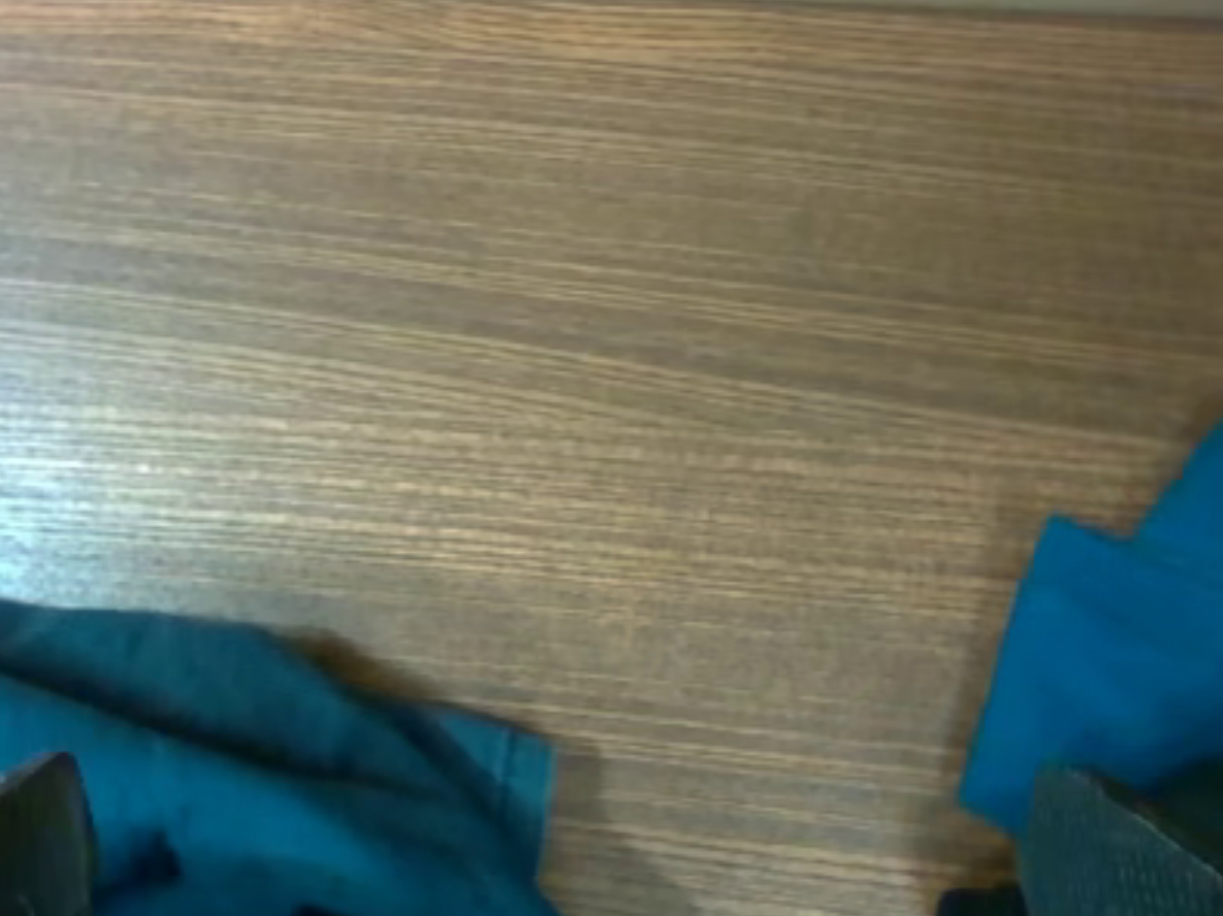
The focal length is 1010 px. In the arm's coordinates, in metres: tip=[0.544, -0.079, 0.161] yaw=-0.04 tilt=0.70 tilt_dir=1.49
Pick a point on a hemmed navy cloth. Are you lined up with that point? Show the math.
Hemmed navy cloth: at (317, 812)
Spot straight below the gripper: (560, 752)
Error right in the picture ≈ -0.057 m
Error up in the picture ≈ -0.013 m
Picture right, in the arm's axes = (cos(yaw), sin(yaw)) = (cos(-0.04), sin(-0.04)) = (0.999, -0.040)
Picture up, in the arm's axes = (-sin(yaw), cos(yaw)) = (0.040, 0.999)
Move = error right × picture right + error up × picture up = -0.057 × (0.999, -0.040) + (-0.013) × (0.040, 0.999) = (-0.057, -0.011) m
New position = tip + move = (0.544, -0.079) + (-0.057, -0.011) = (0.487, -0.090) m
Distance to move = √((-0.057)² + (-0.011)²) = 0.058 m
Lined up (within 0.02 m)? 0.058 ≥ 0.02, so no
